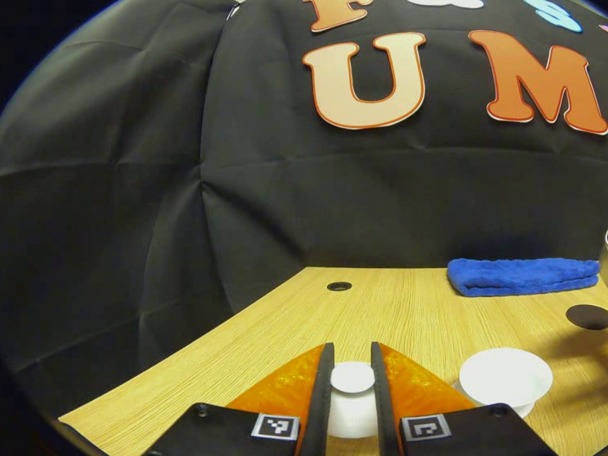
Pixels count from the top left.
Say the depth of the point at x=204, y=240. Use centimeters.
69.2
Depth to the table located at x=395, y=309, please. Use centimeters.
41.2
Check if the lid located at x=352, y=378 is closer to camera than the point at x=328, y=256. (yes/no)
Yes.
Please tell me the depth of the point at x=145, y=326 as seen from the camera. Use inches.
17.8
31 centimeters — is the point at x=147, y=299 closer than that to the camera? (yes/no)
No.
